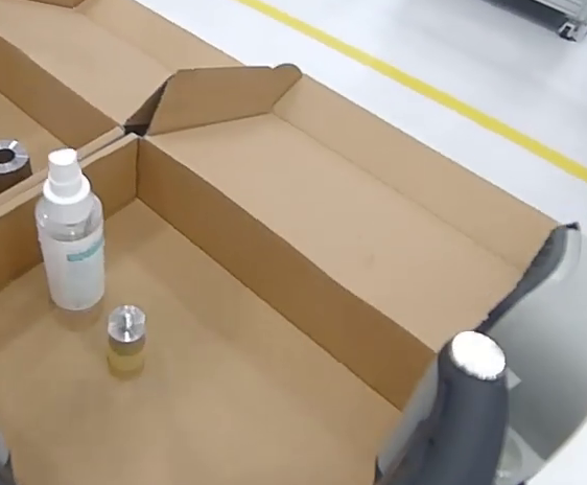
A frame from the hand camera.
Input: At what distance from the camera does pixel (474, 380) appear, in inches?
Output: 3.3 in
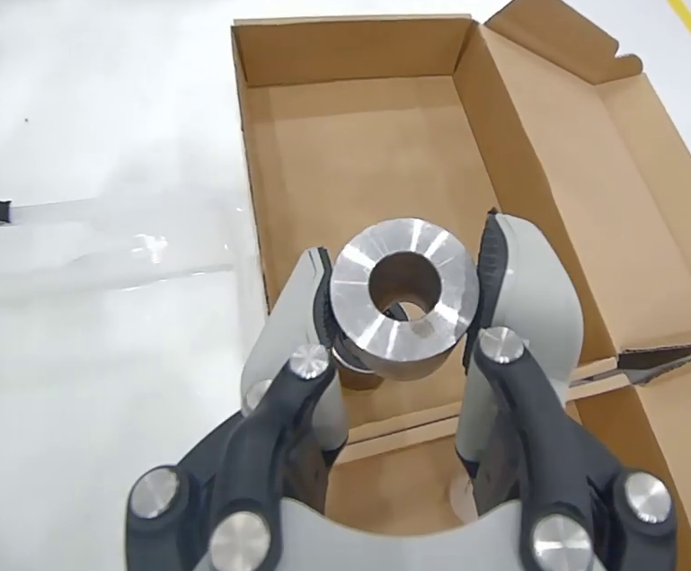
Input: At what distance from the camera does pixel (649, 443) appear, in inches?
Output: 9.7 in
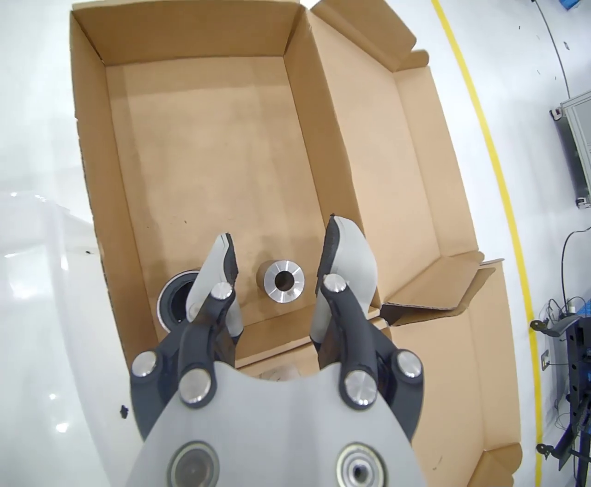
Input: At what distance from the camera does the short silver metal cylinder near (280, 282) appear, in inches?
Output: 8.2 in
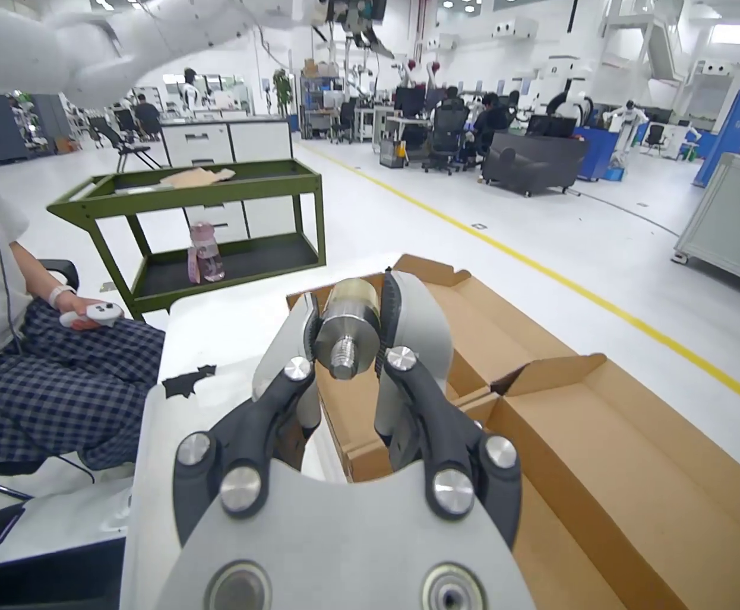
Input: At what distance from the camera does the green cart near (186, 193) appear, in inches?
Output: 29.1 in
